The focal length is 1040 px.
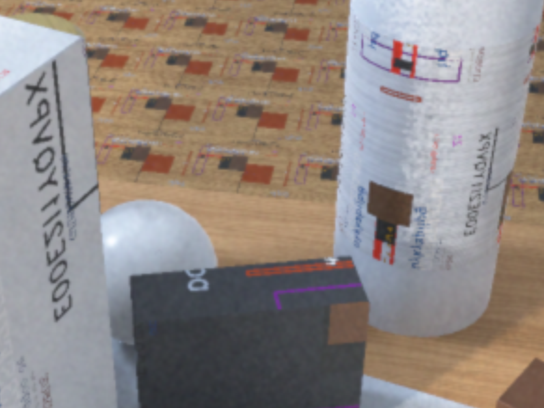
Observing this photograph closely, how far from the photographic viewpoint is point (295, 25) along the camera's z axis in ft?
7.624

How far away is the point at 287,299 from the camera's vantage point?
0.404 metres

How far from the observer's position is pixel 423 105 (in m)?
0.425

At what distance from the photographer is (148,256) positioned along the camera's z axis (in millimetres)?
444

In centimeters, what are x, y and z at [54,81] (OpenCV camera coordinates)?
(-6.4, -3.7, 30.4)

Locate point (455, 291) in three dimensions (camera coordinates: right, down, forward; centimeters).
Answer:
(8.2, 3.9, 48.4)

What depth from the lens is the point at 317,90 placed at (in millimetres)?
2092

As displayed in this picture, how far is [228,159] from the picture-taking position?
1886 mm

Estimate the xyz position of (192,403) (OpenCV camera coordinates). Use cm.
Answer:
(-3.2, 8.0, 42.0)

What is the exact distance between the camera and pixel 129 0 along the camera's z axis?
2.419 metres

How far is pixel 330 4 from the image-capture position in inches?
94.87

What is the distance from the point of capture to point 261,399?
0.425 m
